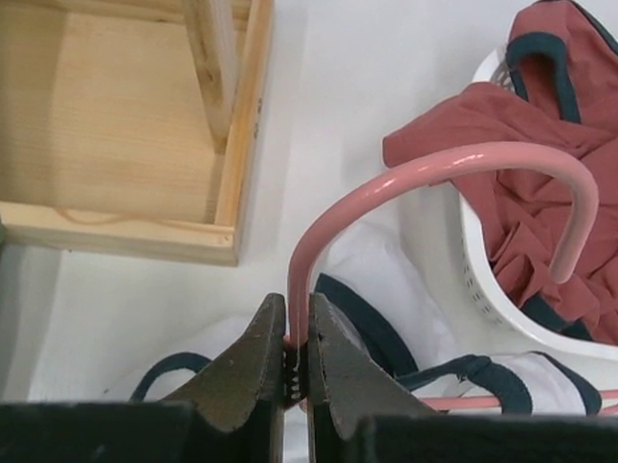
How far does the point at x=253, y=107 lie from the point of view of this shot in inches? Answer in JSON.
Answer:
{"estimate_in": 15.6}
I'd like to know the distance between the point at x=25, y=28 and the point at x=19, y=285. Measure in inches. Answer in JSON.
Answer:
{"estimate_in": 9.3}
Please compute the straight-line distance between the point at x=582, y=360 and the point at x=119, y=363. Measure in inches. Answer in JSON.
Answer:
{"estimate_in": 13.8}
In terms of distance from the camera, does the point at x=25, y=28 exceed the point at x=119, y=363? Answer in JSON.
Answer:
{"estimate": true}
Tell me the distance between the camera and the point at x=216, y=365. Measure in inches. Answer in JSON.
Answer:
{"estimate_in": 3.7}
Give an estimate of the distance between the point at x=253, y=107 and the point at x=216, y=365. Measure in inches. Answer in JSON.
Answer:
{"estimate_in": 12.8}
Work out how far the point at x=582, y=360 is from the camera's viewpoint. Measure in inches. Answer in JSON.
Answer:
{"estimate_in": 15.6}
